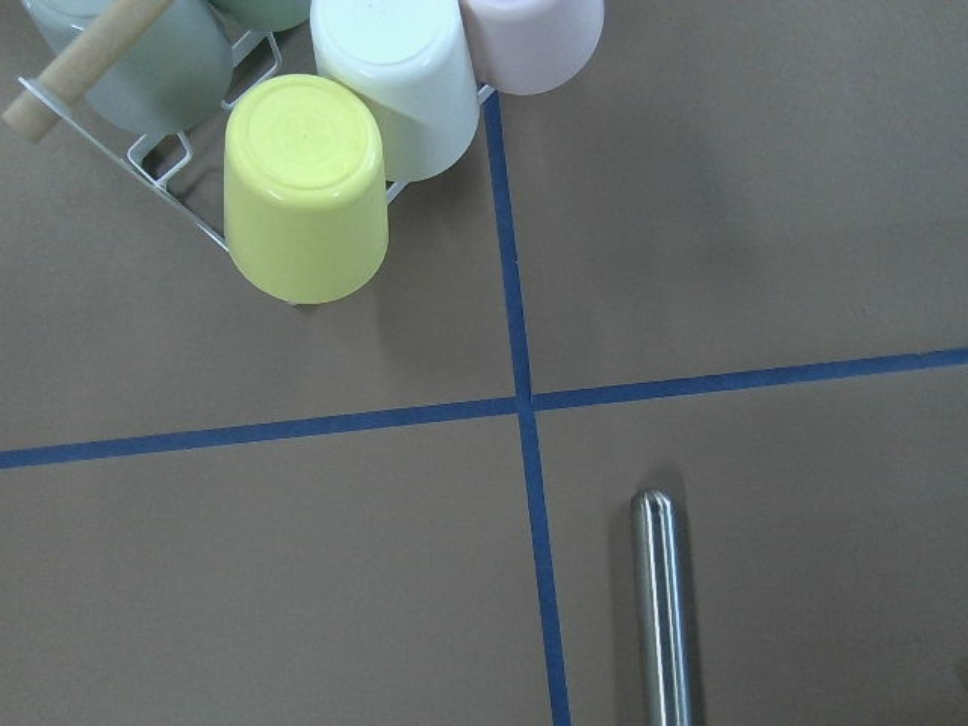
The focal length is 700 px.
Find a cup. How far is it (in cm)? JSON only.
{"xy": [307, 226], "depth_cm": 26.9}
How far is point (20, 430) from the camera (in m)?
0.405
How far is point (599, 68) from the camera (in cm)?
42.7
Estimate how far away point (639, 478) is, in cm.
40.4
